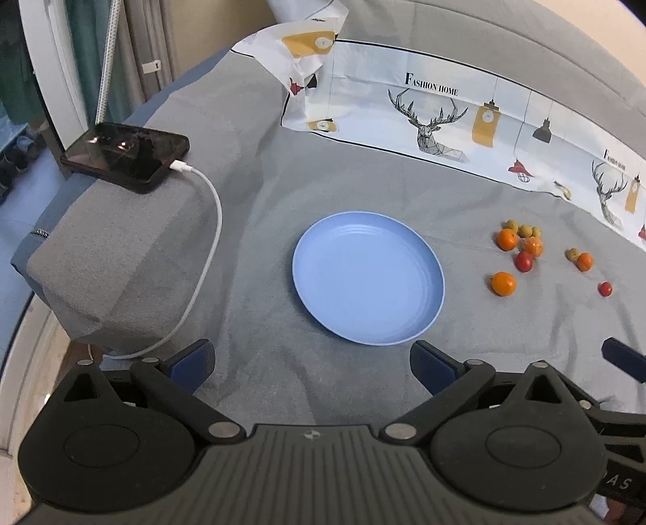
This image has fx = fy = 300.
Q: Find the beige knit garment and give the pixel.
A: I don't see a beige knit garment.
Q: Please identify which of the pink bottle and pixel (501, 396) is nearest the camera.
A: There isn't a pink bottle in this view.
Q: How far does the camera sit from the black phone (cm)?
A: about 23.8 centimetres
